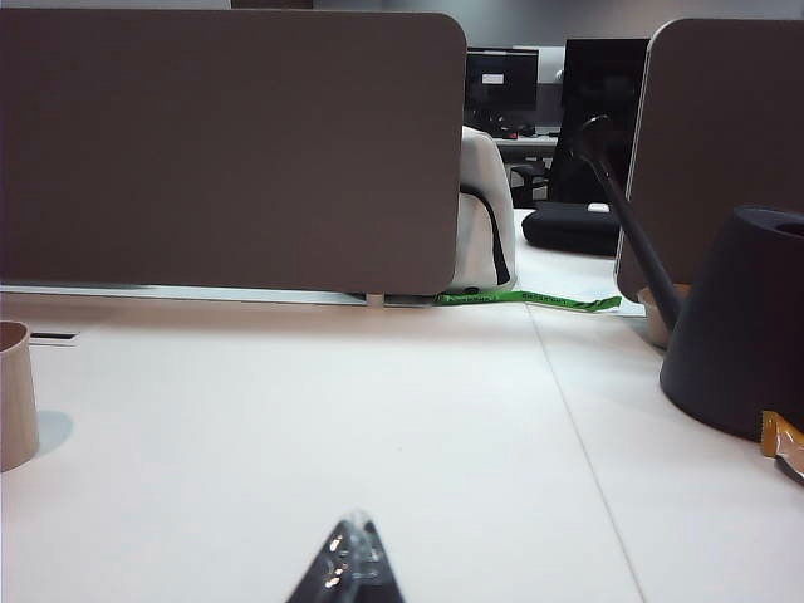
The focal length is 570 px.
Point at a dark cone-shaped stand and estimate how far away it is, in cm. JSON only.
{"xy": [741, 327], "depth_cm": 45.8}
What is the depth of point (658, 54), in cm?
62.3
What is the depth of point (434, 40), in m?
0.612
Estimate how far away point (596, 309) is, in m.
0.737
